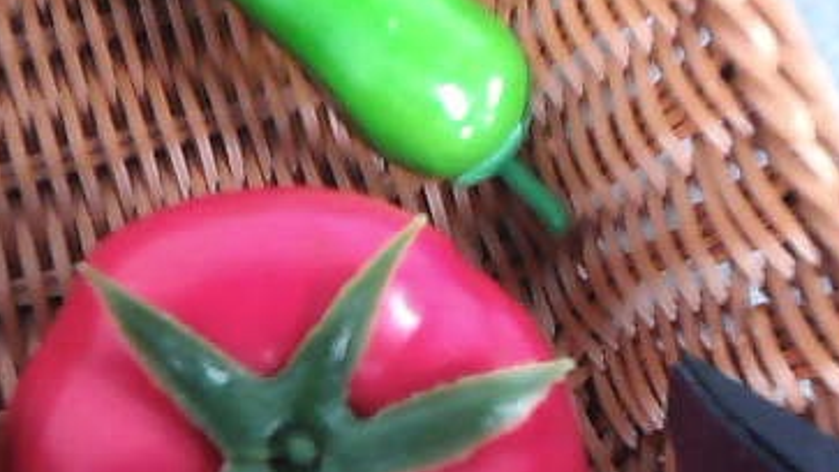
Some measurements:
claw alignment to the tomato at (x=107, y=461) (mm; use signs: + is right and up) = -27, -5
the green pepper at (x=431, y=75) from fingertips, gripper axes (mm; positive means right and up and forward) = +15, +20, +61
